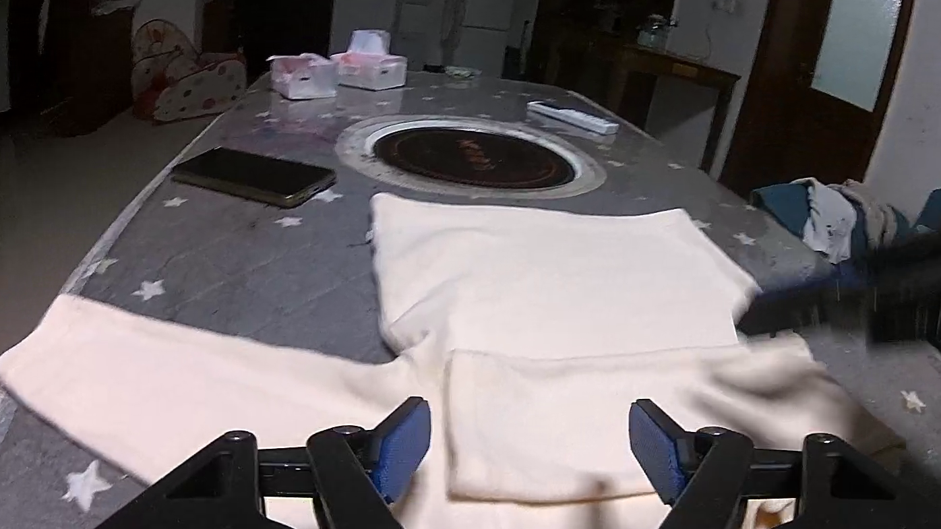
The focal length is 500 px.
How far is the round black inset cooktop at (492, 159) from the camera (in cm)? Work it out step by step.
Real span ~ 23.8 cm
Edges: (375, 143), (574, 171)
Apparent span = sqrt((574 - 375)**2 + (171 - 143)**2) = 201 px
Depth = focal length * real span / apparent span = 500 * 23.8 / 201 = 59.2 cm
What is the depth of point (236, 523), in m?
0.057
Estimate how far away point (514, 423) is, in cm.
21.2
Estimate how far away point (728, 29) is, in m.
2.408
